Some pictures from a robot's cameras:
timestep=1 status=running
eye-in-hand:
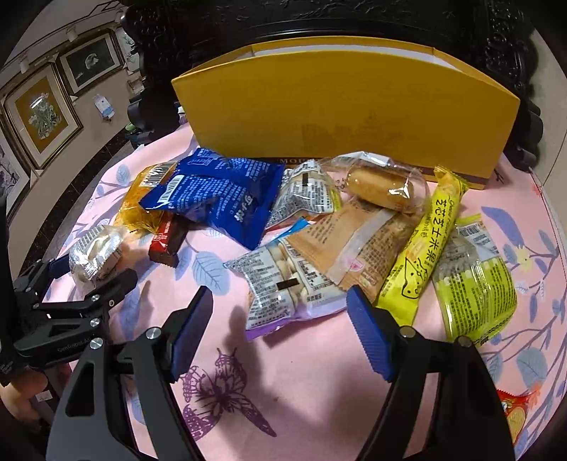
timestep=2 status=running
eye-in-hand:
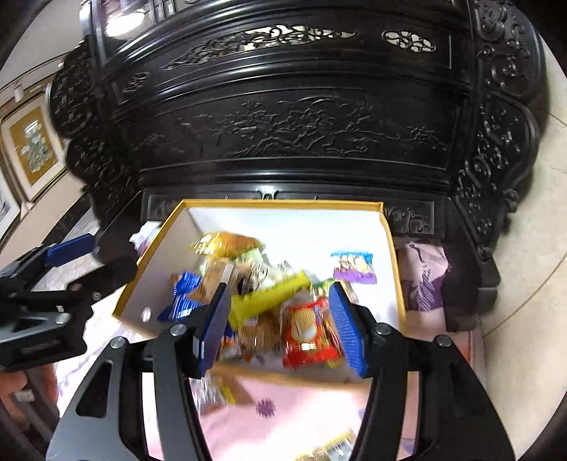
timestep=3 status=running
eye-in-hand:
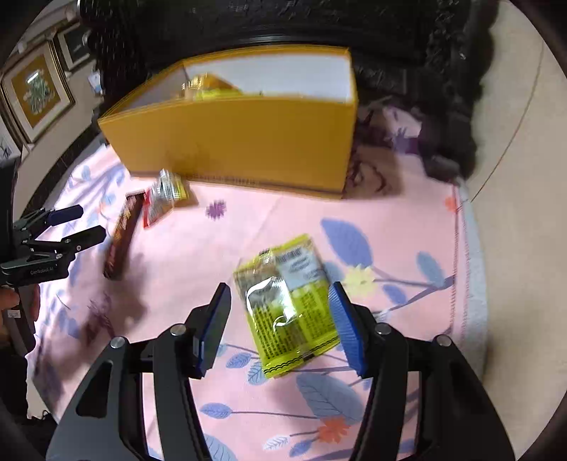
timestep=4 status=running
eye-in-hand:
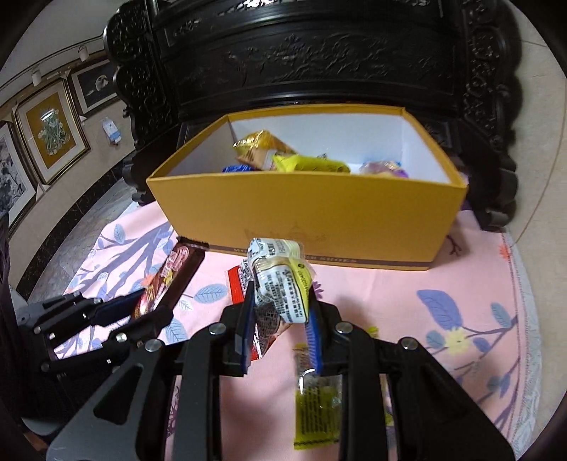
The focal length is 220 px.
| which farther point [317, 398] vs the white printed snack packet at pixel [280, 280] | point [317, 398] |
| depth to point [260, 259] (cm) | 11.2 |
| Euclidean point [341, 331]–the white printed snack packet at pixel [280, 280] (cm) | 3.8 |
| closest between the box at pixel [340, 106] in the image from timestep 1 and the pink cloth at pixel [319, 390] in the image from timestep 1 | pink cloth |
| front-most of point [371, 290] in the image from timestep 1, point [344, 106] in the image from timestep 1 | point [371, 290] in the image from timestep 1 |
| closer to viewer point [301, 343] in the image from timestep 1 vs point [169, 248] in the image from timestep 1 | point [301, 343] in the image from timestep 1 |
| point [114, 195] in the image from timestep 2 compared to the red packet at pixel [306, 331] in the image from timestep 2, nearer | red packet at pixel [306, 331] in the image from timestep 2 |
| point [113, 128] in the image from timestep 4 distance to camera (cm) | 217.7 |
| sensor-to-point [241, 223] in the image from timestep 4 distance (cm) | 21.9 |
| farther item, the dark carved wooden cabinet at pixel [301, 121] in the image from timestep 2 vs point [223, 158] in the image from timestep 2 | point [223, 158] in the image from timestep 2 |
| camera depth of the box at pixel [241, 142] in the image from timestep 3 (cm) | 18.9 |
